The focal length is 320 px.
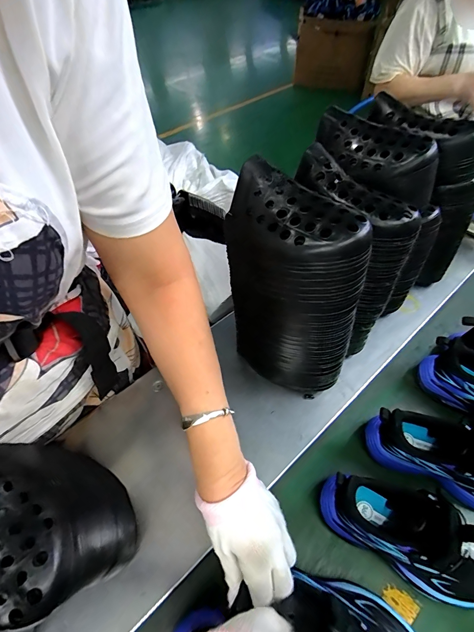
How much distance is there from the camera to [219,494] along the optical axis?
0.297 m

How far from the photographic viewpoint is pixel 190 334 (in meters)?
0.300

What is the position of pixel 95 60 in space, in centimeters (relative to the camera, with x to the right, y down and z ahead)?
(-7.3, -13.2, 16.6)

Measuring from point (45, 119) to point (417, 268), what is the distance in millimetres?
494

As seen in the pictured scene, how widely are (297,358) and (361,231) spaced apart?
184 mm

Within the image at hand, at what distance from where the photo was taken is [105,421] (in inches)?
19.14

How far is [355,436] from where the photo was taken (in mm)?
465

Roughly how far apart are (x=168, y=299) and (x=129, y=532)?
10.57 inches

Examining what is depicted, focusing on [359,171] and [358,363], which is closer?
[359,171]

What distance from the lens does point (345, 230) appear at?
0.285m

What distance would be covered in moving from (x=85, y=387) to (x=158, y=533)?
0.332 m

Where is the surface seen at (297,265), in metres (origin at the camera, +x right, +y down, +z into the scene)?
(0.059, -0.049, 0.312)

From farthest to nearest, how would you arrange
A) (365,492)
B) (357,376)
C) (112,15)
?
1. (357,376)
2. (365,492)
3. (112,15)

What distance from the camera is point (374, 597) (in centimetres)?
34.1

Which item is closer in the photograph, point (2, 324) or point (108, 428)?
point (2, 324)

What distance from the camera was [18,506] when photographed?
0.248 metres

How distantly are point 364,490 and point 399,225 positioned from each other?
311mm

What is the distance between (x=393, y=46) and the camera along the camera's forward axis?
2.501 ft

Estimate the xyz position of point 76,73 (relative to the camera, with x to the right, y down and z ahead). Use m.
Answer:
(-0.080, -0.122, 0.161)

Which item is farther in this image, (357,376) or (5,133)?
(357,376)

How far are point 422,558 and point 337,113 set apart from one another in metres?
0.525

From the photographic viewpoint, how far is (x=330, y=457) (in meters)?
0.448

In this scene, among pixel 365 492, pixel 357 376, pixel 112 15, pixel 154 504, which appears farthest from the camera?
pixel 154 504
